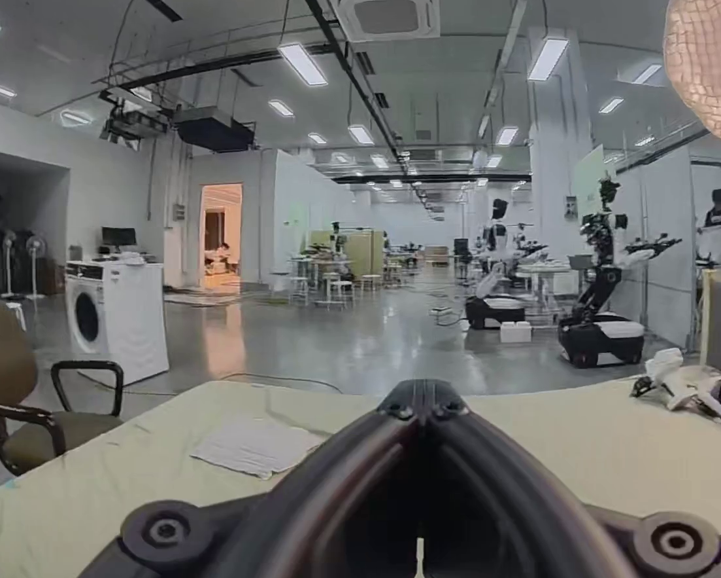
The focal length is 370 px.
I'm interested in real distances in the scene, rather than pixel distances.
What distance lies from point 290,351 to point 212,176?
540.1cm

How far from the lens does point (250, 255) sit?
24.622ft

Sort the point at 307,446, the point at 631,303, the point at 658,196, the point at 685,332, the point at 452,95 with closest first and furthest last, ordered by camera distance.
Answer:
1. the point at 307,446
2. the point at 685,332
3. the point at 658,196
4. the point at 631,303
5. the point at 452,95

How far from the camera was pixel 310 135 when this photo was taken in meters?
7.87

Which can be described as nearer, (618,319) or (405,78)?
(618,319)

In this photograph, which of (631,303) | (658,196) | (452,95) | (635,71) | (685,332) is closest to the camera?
(685,332)

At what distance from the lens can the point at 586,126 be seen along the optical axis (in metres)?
5.34

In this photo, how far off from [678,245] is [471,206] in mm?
5537

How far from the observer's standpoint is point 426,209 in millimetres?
7882

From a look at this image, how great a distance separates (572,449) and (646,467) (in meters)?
0.20

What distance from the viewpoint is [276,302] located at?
6611 mm

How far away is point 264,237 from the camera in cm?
743.9

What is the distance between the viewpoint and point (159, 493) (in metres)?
0.67

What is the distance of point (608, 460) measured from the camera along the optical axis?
68.4 cm

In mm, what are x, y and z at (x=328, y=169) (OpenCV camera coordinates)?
(-772, -2644, 8065)

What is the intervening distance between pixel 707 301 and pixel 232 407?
5.873 feet

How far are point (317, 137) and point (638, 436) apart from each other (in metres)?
8.28

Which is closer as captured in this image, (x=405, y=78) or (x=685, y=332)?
(x=685, y=332)

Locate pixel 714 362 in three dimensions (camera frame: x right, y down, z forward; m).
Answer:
(1.311, 0.355, 0.956)

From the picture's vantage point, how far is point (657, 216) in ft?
8.81

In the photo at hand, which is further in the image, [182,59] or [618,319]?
[182,59]

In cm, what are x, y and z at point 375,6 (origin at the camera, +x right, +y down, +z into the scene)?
(3.4, -262.6, 279.8)

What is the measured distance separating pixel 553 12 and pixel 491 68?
2.09 m
